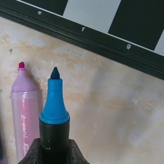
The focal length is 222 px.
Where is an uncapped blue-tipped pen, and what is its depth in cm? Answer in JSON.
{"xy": [53, 103], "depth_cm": 11.2}
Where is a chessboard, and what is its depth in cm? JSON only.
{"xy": [152, 19], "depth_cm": 15.4}
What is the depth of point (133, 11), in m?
0.155
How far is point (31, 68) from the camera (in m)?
0.196
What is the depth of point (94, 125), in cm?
19.5
